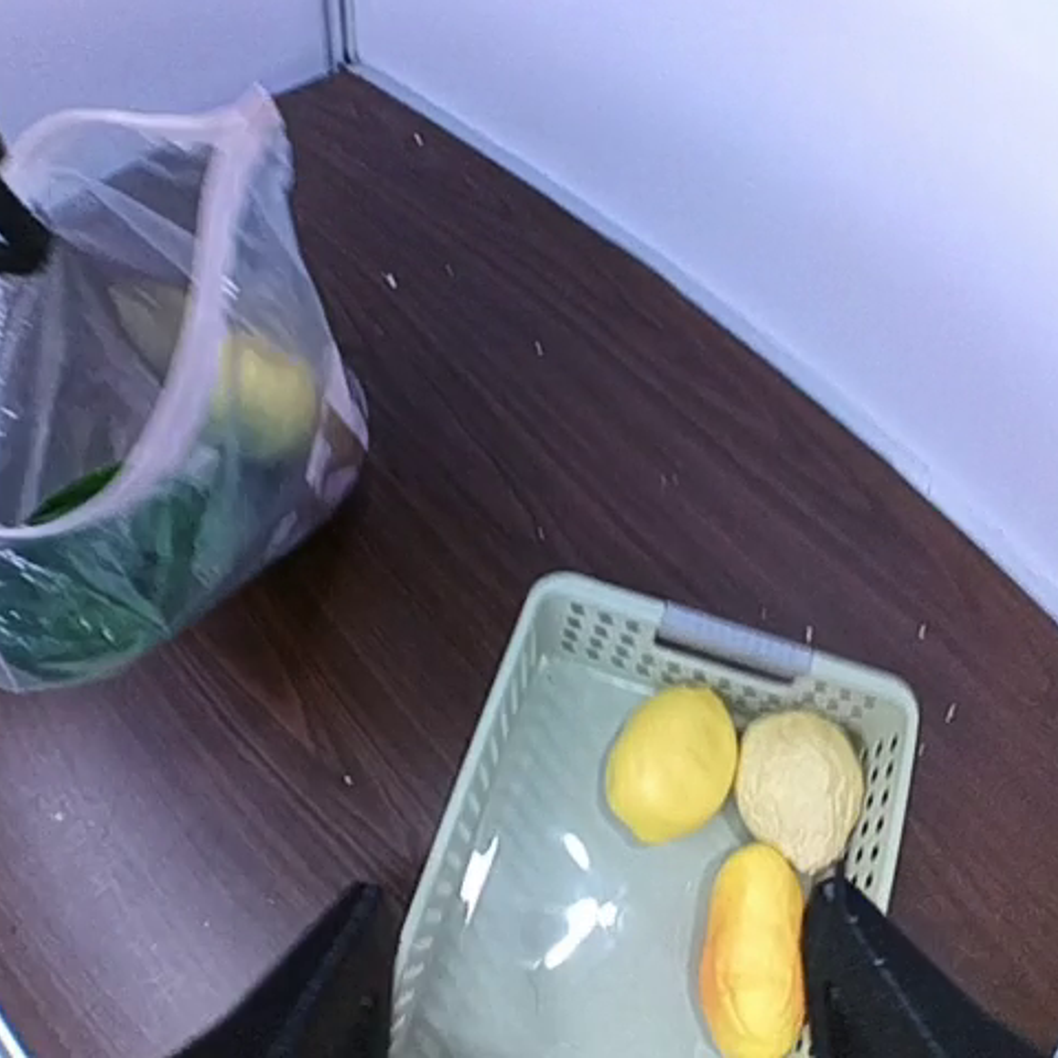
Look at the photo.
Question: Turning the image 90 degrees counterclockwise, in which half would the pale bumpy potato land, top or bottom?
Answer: top

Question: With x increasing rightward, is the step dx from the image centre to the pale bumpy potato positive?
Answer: yes

